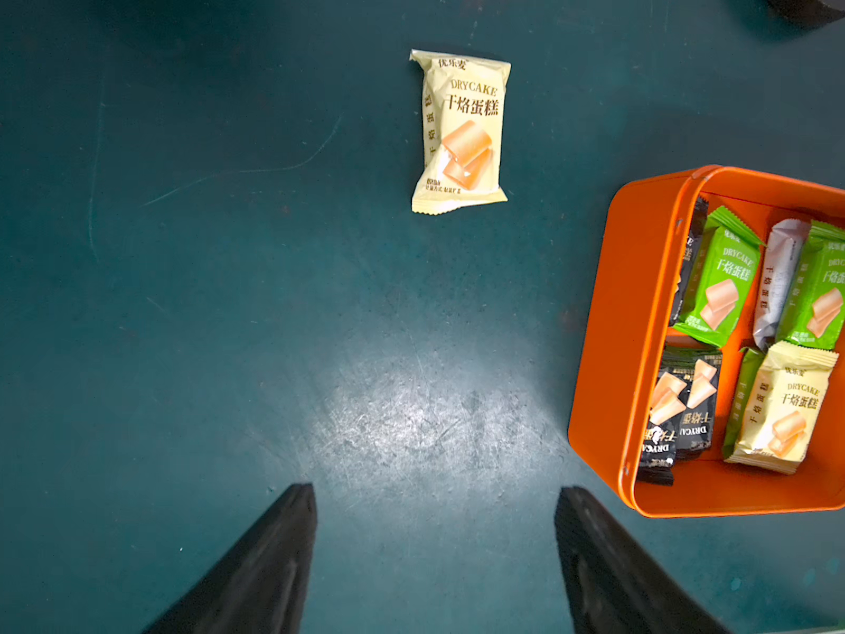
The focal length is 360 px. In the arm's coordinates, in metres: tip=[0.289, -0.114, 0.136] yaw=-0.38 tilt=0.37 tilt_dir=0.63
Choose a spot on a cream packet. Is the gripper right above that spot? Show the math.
Cream packet: pixel (466, 82)
Going straight down, the gripper lands at: (397, 363)
Offset right in the picture ≈ 0.036 m
Offset up in the picture ≈ 0.144 m
Picture right, in the arm's axes = (cos(yaw), sin(yaw)) = (cos(-0.38), sin(-0.38)) = (0.929, -0.371)
Picture up, in the arm's axes = (-sin(yaw), cos(yaw)) = (0.371, 0.929)
Move = offset right · picture right + offset up · picture up = 0.036 · (0.929, -0.371) + 0.144 · (0.371, 0.929) = (0.087, 0.120) m
Goal = tip + move = (0.289, -0.114) + (0.087, 0.120) = (0.376, 0.006) m
Length of the move = √(0.087² + 0.120²) = 0.148 m
Lined up (within 0.02 m)? 0.148 ≥ 0.02, so no
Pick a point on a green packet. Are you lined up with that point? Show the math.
Green packet: pixel (835, 252)
Going straight down, the gripper lands at: (397, 363)
Offset right in the picture ≈ 0.275 m
Offset up in the picture ≈ 0.060 m
Picture right, in the arm's axes = (cos(yaw), sin(yaw)) = (cos(-0.38), sin(-0.38)) = (0.929, -0.371)
Picture up, in the arm's axes = (-sin(yaw), cos(yaw)) = (0.371, 0.929)
Move = offset right · picture right + offset up · picture up = 0.275 · (0.929, -0.371) + 0.060 · (0.371, 0.929) = (0.278, -0.046) m
Goal = tip + move = (0.289, -0.114) + (0.278, -0.046) = (0.567, -0.160) m
Length of the move = √(0.278² + (-0.046)²) = 0.282 m
Lined up (within 0.02 m)? 0.282 ≥ 0.02, so no
